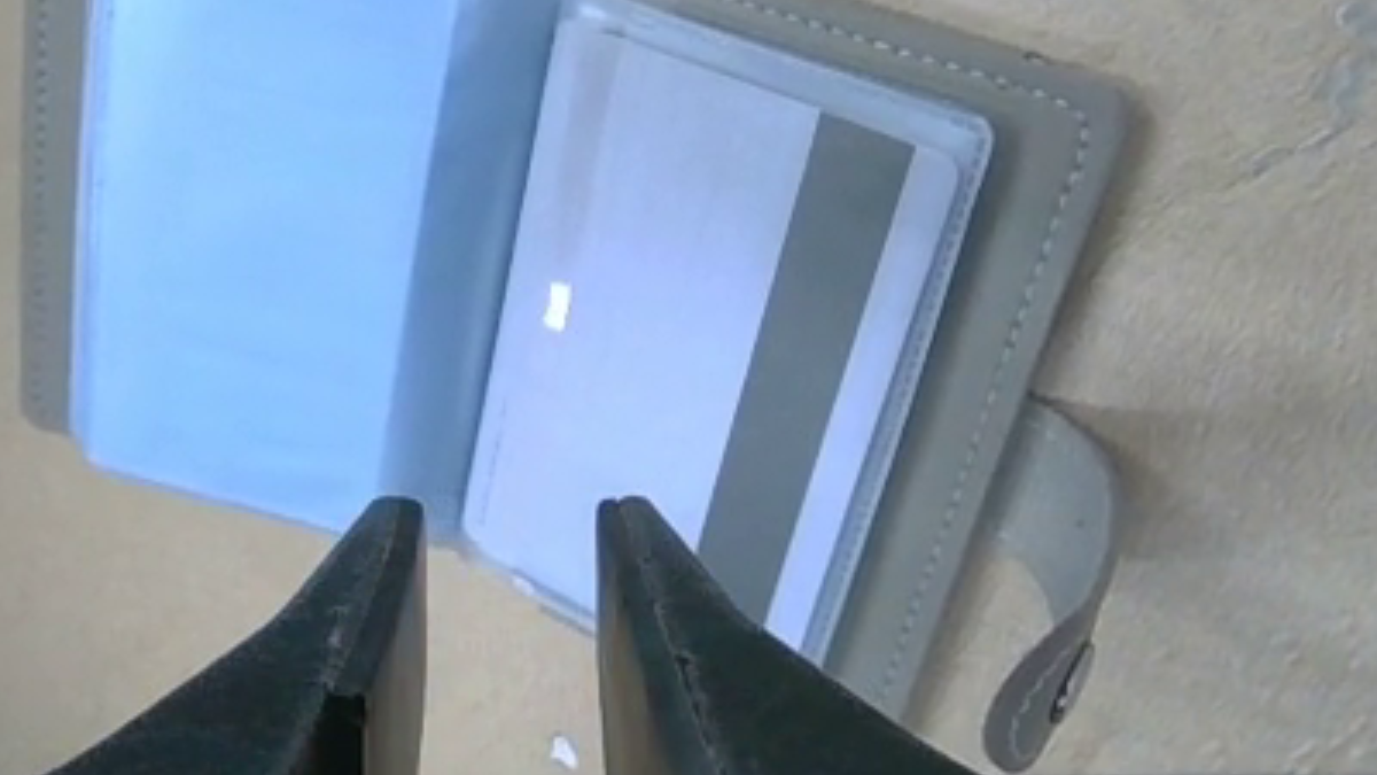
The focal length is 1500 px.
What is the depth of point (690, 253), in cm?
20.1
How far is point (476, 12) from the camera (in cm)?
20.1
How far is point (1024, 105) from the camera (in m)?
0.175
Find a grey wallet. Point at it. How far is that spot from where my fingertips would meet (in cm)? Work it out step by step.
Where the fingertips would meet: at (507, 526), depth ≈ 15.0 cm
Grey wallet: at (542, 218), depth ≈ 21.3 cm
Forward = object depth - fingertip depth = 21.3 - 15.0 = 6.3 cm
Right of the fingertips ≈ 0.4 cm
Down from the fingertips ≈ -3.7 cm
Straight-line distance = sqrt(forward^2 + right^2 + down^2) = sqrt(6.3^2 + 0.4^2 + (-3.7)^2) = 7.3 cm
